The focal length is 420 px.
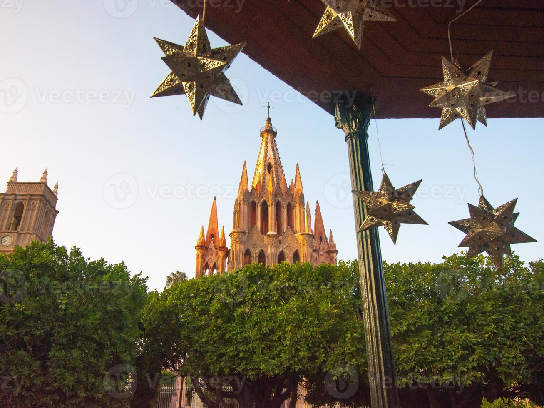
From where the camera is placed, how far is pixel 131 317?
54.2 feet

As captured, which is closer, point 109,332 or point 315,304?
point 109,332

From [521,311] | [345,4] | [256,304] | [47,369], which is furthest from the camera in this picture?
[256,304]

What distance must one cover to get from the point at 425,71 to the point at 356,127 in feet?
4.35

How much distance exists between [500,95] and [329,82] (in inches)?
90.5

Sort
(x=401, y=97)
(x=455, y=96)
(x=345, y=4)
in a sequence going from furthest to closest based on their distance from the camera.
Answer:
(x=401, y=97) → (x=455, y=96) → (x=345, y=4)

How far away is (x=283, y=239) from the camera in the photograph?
41081 mm

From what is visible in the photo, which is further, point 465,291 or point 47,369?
point 465,291

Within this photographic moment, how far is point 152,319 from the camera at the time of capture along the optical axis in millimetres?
18507

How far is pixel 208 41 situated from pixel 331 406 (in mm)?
21377

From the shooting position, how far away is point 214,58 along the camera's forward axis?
401cm

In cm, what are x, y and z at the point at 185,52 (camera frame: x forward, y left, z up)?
(397, 82, 144)

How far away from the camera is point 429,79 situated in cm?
651

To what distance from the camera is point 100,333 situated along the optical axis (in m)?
14.4

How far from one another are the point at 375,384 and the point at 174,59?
4217 millimetres

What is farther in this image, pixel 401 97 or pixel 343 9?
pixel 401 97

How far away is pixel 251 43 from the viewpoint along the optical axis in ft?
18.9

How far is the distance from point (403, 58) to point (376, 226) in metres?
2.47

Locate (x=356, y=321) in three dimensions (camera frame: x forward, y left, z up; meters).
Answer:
(17.05, -3.41, -4.75)

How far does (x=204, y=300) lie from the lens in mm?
19260

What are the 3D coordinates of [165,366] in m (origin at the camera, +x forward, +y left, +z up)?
(19.64, 5.03, -7.69)

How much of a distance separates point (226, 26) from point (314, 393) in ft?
65.8

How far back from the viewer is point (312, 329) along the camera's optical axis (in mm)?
17165
